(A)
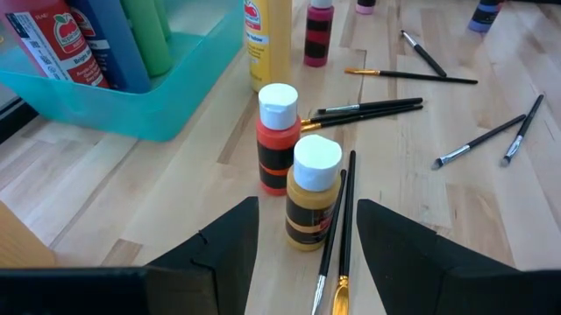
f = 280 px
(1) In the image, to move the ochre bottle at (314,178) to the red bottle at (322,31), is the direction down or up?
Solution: up
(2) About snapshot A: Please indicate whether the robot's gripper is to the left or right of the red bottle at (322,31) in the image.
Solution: left
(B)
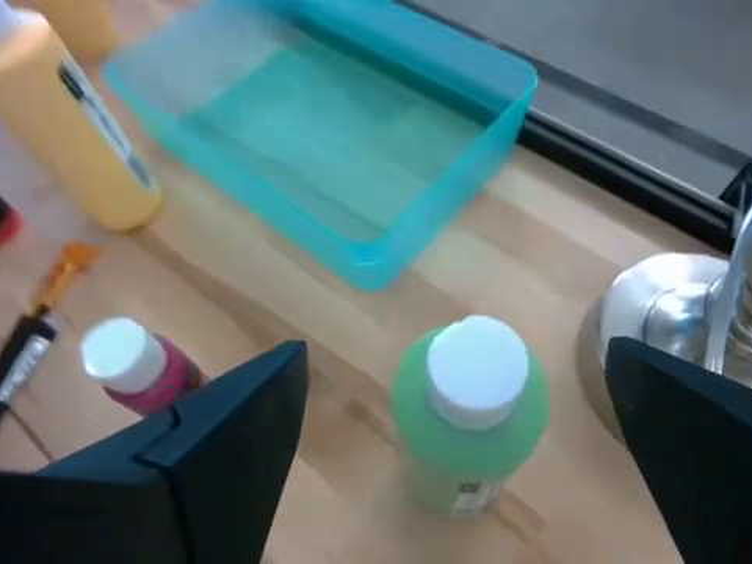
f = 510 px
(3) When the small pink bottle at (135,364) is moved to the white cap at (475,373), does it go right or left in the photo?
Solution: right
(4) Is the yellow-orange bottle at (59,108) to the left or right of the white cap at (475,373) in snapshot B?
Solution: left
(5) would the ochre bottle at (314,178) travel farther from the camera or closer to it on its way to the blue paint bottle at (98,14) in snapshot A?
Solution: farther
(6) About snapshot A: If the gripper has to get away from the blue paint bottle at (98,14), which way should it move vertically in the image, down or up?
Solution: down
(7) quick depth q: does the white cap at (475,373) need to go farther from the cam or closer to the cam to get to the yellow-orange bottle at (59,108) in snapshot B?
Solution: farther
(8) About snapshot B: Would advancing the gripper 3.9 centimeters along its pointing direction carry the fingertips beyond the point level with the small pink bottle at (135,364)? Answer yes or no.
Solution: No
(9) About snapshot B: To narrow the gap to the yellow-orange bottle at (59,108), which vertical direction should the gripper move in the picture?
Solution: up
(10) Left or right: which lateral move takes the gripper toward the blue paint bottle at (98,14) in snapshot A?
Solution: left
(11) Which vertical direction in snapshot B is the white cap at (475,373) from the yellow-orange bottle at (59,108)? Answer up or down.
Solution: down
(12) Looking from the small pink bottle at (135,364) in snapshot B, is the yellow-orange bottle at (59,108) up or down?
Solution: up
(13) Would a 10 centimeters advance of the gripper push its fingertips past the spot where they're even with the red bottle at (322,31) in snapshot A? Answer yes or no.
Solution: No
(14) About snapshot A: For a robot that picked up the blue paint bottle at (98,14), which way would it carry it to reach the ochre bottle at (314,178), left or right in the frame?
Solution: right
